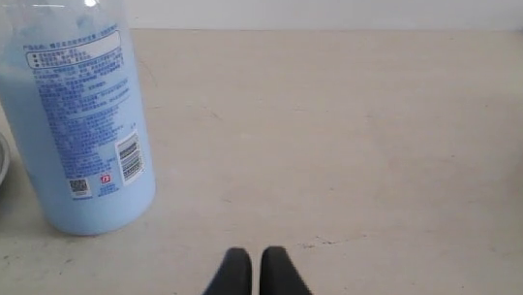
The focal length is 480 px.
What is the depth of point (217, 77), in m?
0.49
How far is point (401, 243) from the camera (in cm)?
30.8
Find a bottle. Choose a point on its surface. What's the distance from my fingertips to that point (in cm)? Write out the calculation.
Where the fingertips would meet: pixel (258, 282), depth ≈ 12.0 cm
Bottle: pixel (47, 11), depth ≈ 22.4 cm
Forward = object depth - fingertip depth = 22.4 - 12.0 = 10.4 cm
Right of the fingertips ≈ -9.8 cm
Down from the fingertips ≈ -9.9 cm
Straight-line distance = √(forward² + right² + down²) = √(10.4² + (-9.8)² + (-9.9)²) = 17.4 cm
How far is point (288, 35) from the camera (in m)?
0.58
